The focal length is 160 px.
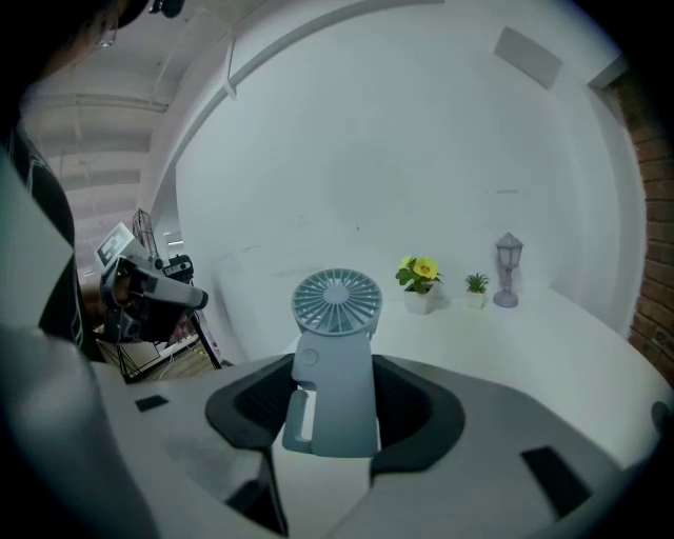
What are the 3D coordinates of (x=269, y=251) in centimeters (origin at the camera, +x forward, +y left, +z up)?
(67.2, 30.2, 9.1)

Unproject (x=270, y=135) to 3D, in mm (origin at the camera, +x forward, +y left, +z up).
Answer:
(524, 284, 579)

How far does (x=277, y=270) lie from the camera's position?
0.680m

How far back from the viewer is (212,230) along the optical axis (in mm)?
827

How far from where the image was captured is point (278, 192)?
57.8cm

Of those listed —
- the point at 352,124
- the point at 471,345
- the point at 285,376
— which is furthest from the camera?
the point at 352,124

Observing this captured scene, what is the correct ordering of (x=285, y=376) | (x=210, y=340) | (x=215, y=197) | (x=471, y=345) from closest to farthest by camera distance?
(x=285, y=376) → (x=471, y=345) → (x=215, y=197) → (x=210, y=340)

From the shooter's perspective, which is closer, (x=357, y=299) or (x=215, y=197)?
(x=357, y=299)

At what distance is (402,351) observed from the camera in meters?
0.289

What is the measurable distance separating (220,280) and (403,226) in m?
1.093

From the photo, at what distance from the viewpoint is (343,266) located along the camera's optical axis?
554mm

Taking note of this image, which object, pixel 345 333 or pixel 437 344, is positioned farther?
pixel 437 344

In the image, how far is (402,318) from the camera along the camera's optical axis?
1.313ft

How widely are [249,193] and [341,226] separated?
0.487 metres

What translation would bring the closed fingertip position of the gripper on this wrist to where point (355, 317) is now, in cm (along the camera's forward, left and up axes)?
(0.2, -2.0, 2.1)

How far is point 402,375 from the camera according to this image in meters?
0.072

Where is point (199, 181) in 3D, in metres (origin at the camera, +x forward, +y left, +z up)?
(0.788, 0.928, 0.608)

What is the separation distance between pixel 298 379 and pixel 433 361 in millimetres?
269

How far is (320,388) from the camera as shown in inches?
3.18

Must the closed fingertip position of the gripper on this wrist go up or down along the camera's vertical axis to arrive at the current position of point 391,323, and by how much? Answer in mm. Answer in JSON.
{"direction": "down", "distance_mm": 83}

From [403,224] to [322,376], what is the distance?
1.506 feet

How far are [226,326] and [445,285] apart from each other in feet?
4.598

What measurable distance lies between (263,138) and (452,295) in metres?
0.948

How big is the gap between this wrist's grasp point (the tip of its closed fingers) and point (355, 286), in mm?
48

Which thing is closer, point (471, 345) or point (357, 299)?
point (357, 299)

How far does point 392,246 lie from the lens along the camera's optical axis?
18.59 inches

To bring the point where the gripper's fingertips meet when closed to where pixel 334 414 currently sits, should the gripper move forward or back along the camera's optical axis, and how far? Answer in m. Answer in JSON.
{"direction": "back", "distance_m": 0.035}
